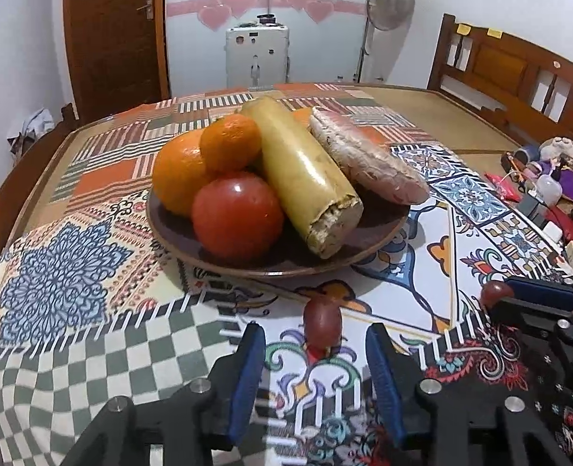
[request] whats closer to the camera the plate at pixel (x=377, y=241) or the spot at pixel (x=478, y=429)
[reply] the spot at pixel (x=478, y=429)
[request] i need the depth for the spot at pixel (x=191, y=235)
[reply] 17.7 centimeters
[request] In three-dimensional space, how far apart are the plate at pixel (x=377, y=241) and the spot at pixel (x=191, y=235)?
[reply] 11.3 centimeters
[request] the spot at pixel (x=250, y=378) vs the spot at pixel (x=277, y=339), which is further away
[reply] the spot at pixel (x=277, y=339)
